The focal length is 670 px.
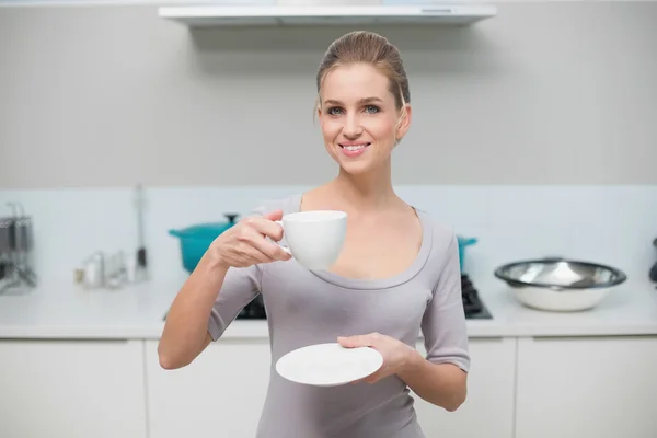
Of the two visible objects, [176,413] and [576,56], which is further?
[576,56]

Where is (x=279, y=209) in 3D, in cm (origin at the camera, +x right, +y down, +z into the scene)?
(-8, -2, 111)

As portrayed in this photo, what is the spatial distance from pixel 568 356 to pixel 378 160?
3.75ft

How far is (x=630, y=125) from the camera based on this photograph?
7.94ft

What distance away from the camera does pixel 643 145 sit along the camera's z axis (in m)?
2.43

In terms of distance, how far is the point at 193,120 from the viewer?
244 cm

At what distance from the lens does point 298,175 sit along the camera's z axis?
2459 millimetres

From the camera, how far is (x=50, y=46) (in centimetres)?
241

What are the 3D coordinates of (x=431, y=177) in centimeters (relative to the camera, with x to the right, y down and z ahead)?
(38, -15, 246)

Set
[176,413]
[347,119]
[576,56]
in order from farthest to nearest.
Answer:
[576,56] → [176,413] → [347,119]

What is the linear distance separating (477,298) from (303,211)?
1144 mm

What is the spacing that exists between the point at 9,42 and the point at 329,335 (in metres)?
1.91

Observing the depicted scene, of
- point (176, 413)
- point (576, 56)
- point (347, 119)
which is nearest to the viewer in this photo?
point (347, 119)

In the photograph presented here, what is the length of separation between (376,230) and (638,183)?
162cm

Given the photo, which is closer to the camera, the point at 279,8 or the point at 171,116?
the point at 279,8

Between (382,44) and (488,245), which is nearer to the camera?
(382,44)

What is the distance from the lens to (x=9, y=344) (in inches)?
76.6

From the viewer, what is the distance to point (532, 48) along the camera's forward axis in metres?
2.38

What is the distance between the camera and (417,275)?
1.17 metres

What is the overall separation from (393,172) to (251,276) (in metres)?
1.40

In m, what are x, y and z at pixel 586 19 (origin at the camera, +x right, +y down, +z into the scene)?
(0.91, -0.71, 2.37)

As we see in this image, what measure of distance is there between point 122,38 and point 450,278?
1.71m

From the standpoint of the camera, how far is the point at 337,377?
0.89m
